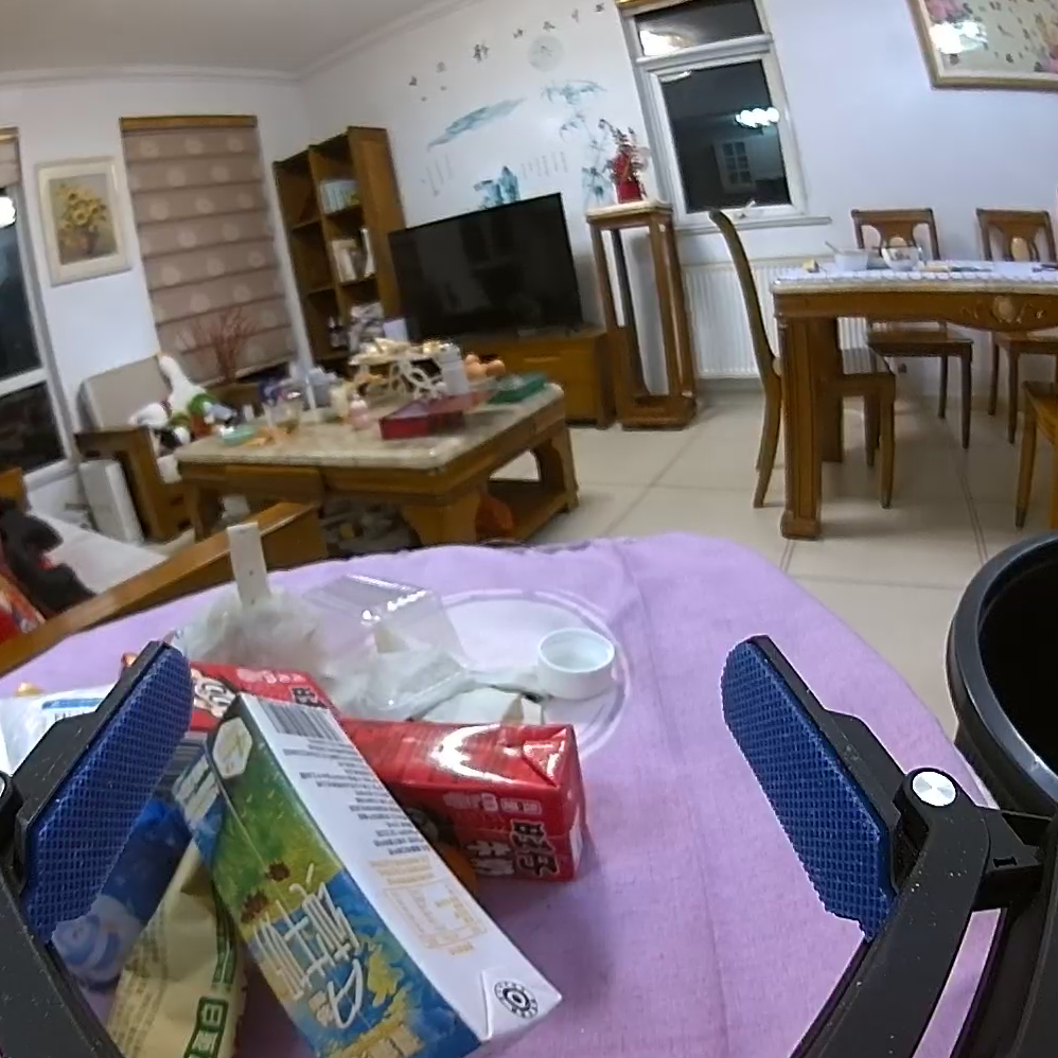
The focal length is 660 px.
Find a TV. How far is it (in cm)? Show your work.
Pixel: (489, 268)
Opposite edges: (473, 212), (498, 333)
Apparent size = sqrt((498 - 473)^2 + (333 - 212)^2) = 124 px
True size: about 71.2 cm
Distance from the camera = focal length * true size / apparent size = 660 * 71.2 / 124 = 379.0 cm
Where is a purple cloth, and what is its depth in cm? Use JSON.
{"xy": [695, 952], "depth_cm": 14.8}
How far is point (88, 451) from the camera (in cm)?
318.0
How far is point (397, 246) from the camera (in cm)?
390.6
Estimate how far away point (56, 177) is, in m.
3.038
